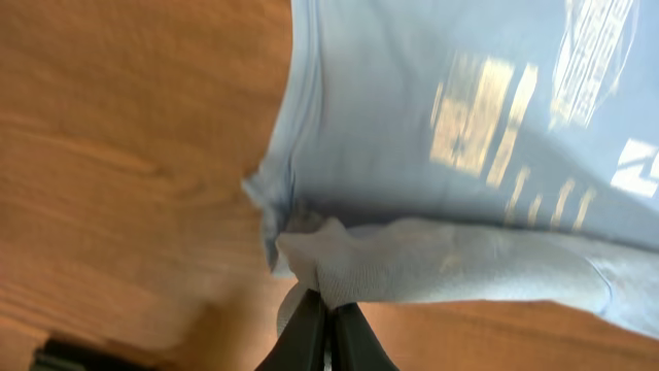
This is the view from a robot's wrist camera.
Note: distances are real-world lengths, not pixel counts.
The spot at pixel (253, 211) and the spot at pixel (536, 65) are 10.4 in apart.
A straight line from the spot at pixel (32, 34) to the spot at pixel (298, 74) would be 8.5 in long.
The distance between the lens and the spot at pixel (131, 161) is 11.3 in.
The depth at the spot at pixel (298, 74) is 10.6 in.
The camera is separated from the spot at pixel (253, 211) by 11.6 in.
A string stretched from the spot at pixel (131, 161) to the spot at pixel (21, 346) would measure 8.9 in.
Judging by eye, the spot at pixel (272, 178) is 11.3 in from the camera.
